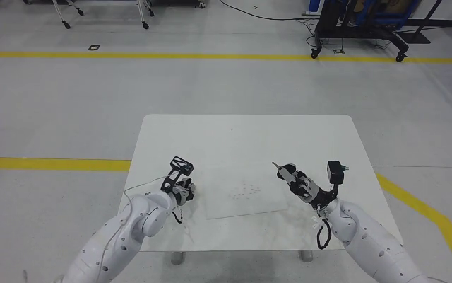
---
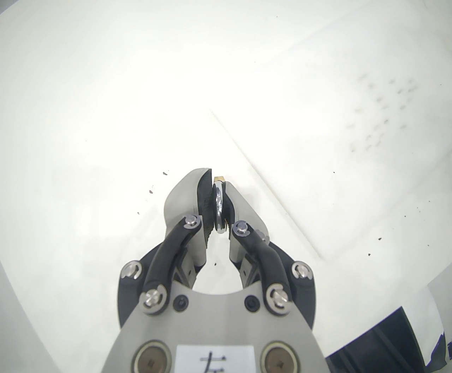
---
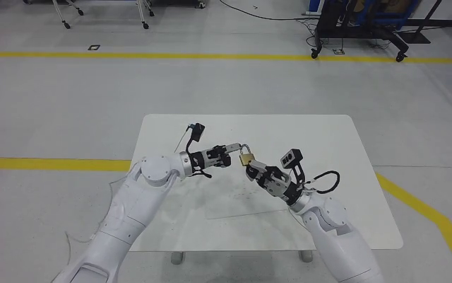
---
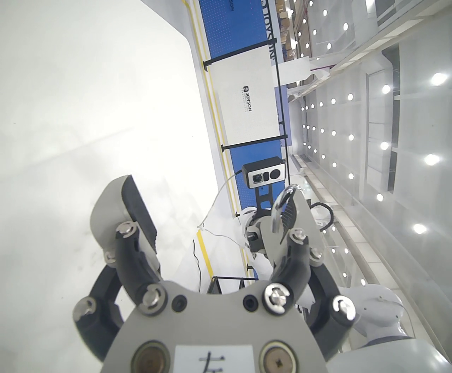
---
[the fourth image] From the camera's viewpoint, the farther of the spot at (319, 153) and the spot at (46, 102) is the spot at (319, 153).
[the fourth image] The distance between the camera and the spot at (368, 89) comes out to 4402 mm.
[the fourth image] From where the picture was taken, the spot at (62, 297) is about 174 mm away.
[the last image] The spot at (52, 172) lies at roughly 177 mm from the camera.
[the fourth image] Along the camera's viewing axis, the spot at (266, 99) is 2498 mm out.
